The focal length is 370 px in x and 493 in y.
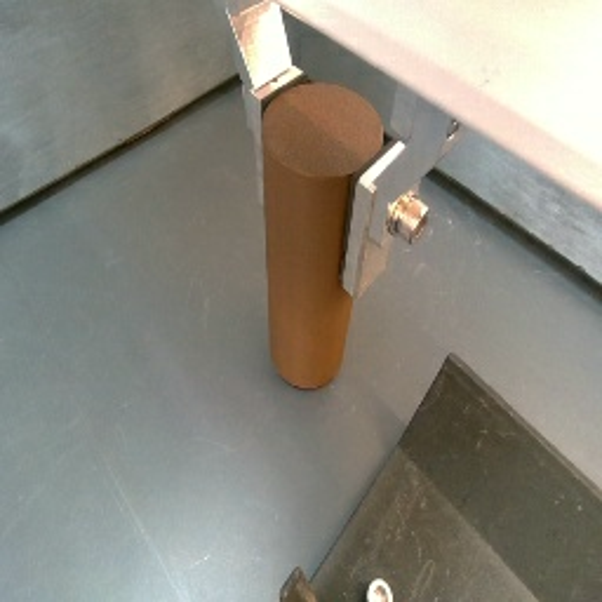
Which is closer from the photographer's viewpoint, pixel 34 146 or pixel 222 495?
pixel 222 495

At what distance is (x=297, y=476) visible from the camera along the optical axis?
17.1 cm

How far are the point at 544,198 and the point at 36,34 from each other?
1.117 ft

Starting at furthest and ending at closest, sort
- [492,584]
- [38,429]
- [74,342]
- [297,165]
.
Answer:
1. [74,342]
2. [38,429]
3. [492,584]
4. [297,165]

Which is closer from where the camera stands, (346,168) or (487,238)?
(346,168)

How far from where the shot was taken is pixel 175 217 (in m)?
0.25

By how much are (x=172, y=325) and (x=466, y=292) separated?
0.18m

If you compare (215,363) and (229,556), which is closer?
(229,556)

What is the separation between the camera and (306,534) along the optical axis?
0.524ft

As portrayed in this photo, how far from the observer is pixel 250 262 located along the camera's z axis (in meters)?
0.23

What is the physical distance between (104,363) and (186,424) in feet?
0.18

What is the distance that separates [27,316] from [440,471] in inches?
8.99

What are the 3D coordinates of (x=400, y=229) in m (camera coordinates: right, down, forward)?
(0.033, -0.017, 0.115)

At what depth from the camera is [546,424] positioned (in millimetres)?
186

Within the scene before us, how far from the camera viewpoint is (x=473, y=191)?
0.25m

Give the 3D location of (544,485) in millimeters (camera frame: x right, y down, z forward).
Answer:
(98, 53, 142)

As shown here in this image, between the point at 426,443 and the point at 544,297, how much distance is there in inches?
4.84

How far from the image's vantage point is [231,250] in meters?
0.24

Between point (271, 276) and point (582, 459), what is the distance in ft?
0.54

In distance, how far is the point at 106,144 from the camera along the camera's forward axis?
0.27m

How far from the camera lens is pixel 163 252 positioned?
23.4cm

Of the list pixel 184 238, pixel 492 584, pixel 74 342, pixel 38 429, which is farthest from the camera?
pixel 184 238

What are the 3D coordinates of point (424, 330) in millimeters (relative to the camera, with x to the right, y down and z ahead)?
(75, 12, 211)
